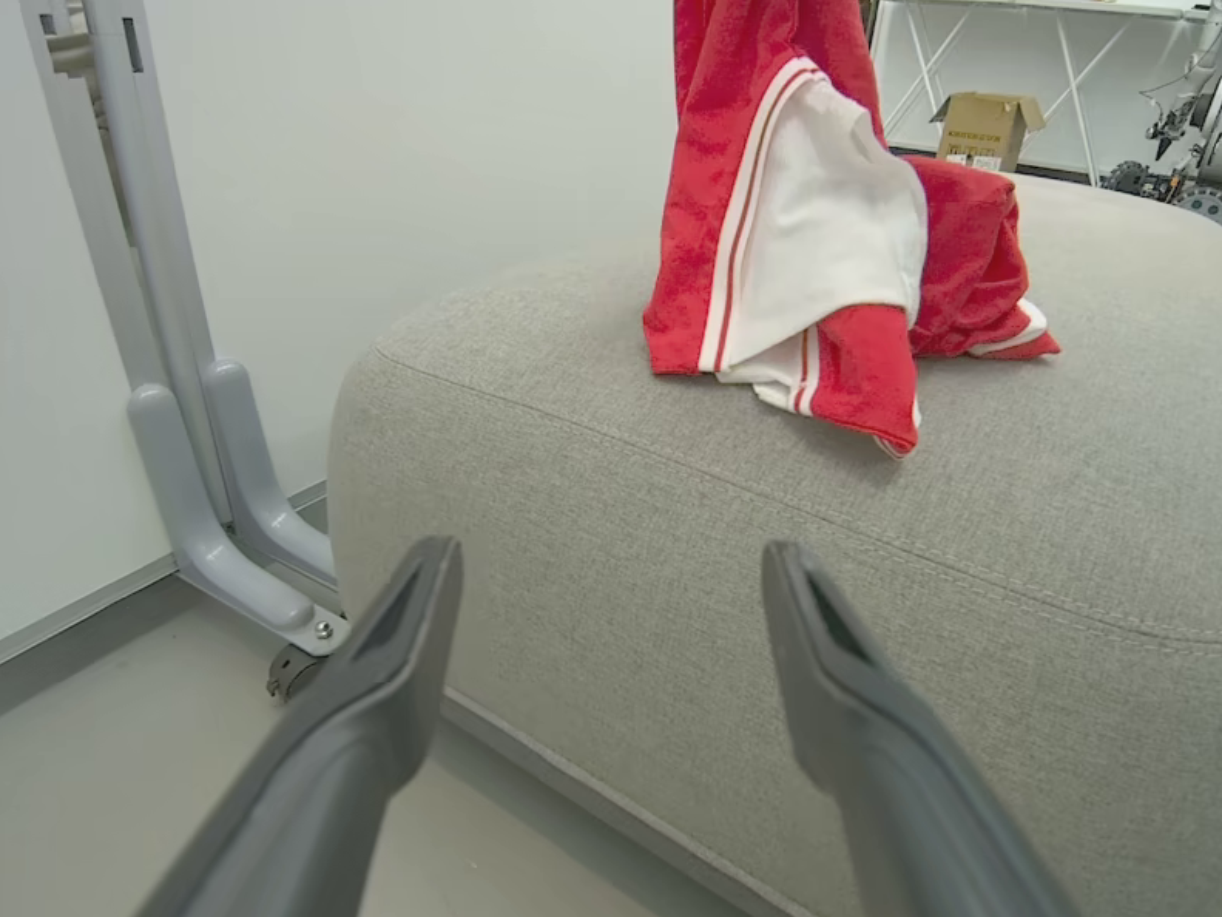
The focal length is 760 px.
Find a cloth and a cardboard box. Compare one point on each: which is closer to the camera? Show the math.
Cloth: at (830, 278), depth ~ 34.1 cm
Cardboard box: at (982, 108), depth ~ 277.9 cm
Compare the depths: 34.1 < 277.9
Closer to the camera: cloth
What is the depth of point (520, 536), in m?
0.411
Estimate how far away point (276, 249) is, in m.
0.676
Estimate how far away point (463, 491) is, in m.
0.429
